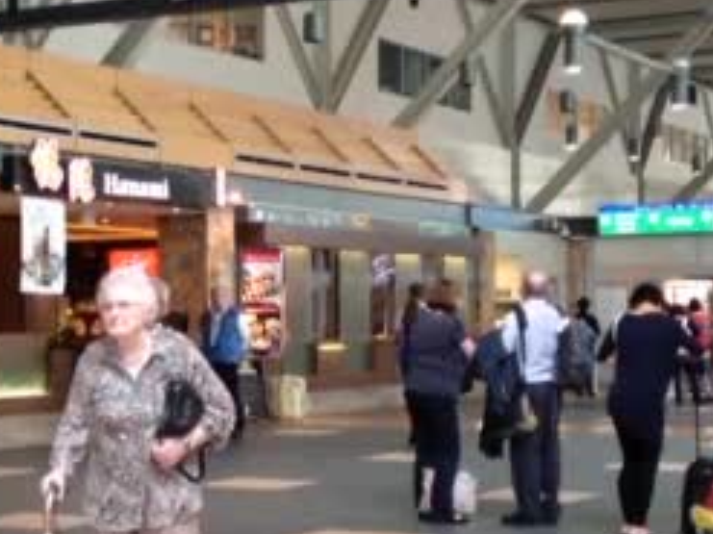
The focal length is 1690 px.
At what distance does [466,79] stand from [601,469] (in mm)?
16994

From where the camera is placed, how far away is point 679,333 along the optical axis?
1011 cm

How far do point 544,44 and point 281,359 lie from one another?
1434cm

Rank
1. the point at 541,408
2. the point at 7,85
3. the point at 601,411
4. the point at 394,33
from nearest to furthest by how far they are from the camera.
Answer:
the point at 541,408, the point at 7,85, the point at 601,411, the point at 394,33

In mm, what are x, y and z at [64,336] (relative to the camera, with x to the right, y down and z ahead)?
(-3213, 759, 18476)

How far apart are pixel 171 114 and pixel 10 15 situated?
11.2 metres

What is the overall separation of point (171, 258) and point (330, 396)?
4072 mm

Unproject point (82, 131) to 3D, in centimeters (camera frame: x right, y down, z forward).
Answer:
(-305, -152, 1875)

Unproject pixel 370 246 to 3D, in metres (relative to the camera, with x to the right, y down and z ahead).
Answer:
(0.20, -0.29, 24.86)

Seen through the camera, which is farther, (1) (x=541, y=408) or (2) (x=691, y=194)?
(2) (x=691, y=194)

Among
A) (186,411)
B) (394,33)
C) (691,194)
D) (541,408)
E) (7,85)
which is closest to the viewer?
(186,411)

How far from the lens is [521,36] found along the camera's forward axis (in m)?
34.5

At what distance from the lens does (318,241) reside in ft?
76.6

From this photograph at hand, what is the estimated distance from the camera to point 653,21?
33.1 metres

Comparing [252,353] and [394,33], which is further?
[394,33]

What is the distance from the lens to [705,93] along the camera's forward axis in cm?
4364

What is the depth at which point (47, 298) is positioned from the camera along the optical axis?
19867 millimetres

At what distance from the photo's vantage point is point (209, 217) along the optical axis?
20717 mm

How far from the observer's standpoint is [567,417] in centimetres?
2204

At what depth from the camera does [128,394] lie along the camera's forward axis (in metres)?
5.61

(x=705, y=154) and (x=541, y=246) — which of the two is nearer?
(x=541, y=246)

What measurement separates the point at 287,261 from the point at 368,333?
285cm

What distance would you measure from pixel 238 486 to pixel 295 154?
11131mm
